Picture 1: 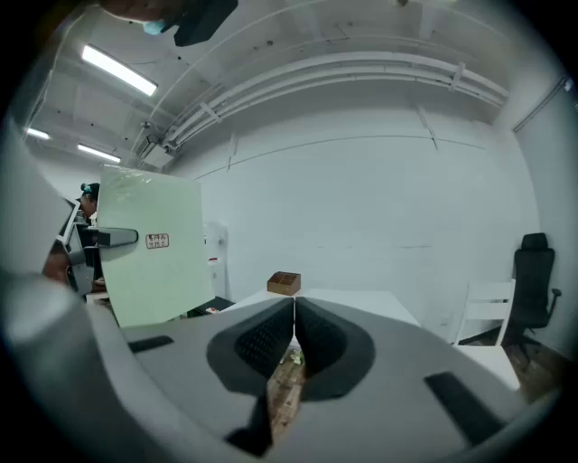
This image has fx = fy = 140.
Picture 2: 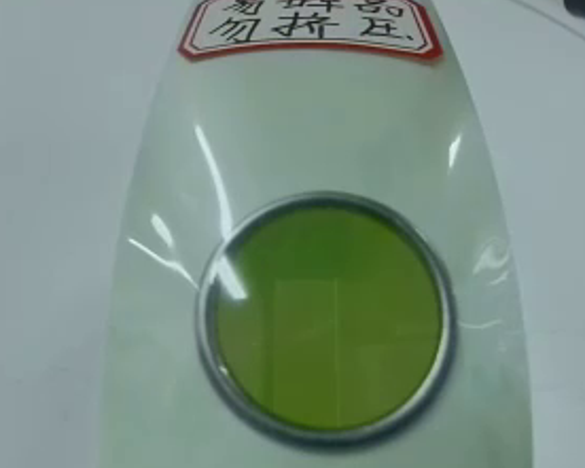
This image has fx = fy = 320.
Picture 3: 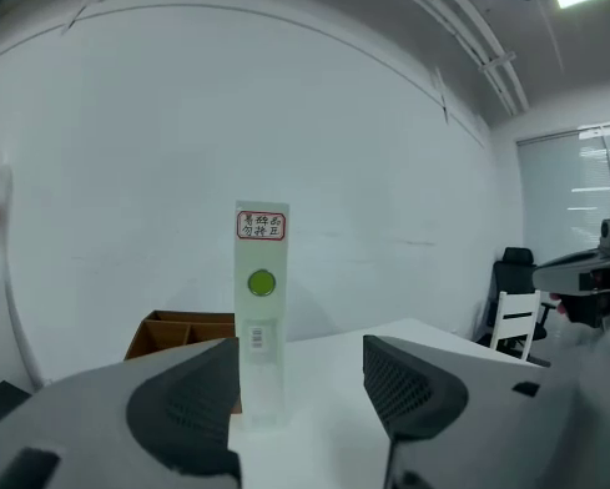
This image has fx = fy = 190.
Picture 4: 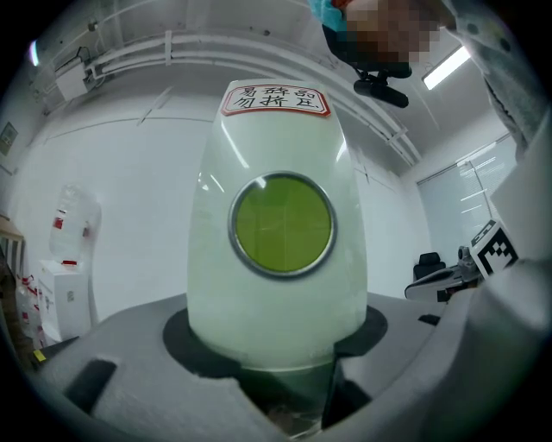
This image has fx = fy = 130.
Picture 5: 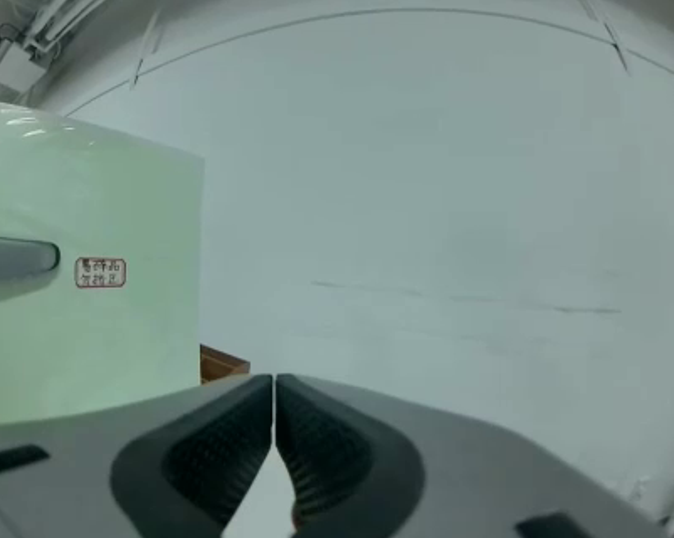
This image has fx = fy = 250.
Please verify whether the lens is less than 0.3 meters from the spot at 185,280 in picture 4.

no

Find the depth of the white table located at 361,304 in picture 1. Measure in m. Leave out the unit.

0.695

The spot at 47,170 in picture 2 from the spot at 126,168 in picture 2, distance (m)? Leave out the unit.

0.149

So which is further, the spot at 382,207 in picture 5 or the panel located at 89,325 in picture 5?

spot at 382,207 in picture 5

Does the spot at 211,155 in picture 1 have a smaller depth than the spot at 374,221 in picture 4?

no

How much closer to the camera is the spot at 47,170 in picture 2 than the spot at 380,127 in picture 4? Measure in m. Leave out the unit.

0.676

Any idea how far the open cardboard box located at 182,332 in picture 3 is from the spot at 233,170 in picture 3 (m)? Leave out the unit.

0.484

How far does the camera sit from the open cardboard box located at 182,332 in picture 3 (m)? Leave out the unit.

0.285

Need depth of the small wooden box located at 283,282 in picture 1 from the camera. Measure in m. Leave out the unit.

0.897

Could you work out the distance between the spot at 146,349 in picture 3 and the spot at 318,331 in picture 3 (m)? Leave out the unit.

0.599

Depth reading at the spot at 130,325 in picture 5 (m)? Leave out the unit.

0.214

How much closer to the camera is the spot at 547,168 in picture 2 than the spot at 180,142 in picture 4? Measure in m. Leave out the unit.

0.114

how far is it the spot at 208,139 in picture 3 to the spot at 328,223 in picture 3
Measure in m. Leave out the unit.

0.510

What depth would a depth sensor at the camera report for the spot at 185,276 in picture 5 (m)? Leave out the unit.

0.270

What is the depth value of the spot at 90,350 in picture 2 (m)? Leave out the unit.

0.396

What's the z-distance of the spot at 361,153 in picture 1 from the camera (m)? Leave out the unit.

1.062

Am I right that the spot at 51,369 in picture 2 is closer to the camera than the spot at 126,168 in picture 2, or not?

yes

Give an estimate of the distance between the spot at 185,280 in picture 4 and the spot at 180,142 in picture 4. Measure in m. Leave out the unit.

0.892

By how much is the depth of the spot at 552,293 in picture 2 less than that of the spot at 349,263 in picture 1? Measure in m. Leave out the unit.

0.558

